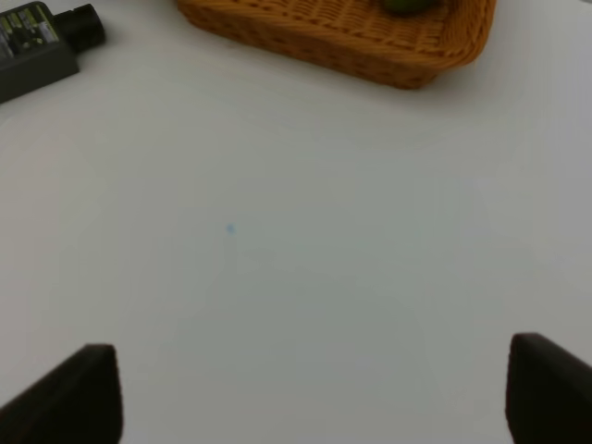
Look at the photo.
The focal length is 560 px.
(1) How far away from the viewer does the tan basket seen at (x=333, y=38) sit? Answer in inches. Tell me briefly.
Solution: The camera sees the tan basket seen at (x=333, y=38) at a depth of 17.4 inches.
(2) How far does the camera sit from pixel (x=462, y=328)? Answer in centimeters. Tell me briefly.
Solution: From the lens, pixel (x=462, y=328) is about 39.3 centimeters away.
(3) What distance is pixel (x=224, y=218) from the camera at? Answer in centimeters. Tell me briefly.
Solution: Relative to the camera, pixel (x=224, y=218) sits at a depth of 42.8 centimeters.
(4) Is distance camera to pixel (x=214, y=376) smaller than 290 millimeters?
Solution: No
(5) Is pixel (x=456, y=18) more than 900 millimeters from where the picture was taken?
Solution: No
